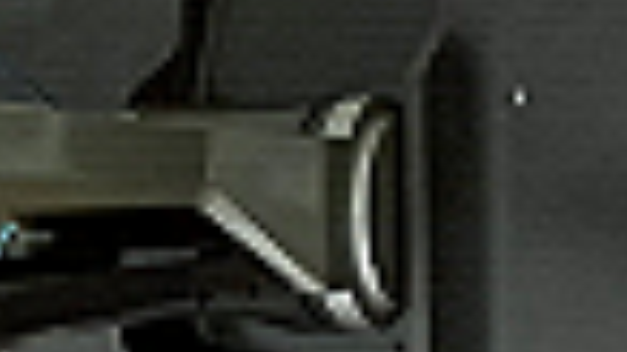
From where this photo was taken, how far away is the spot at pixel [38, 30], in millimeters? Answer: 615 millimeters
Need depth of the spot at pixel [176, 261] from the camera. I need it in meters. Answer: 0.339 meters
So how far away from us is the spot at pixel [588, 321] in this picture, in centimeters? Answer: 39.2 centimeters
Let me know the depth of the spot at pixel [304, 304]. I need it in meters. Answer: 0.375 meters
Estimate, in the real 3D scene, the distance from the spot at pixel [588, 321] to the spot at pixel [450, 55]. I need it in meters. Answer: 0.160 meters
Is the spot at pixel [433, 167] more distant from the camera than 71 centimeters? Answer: no
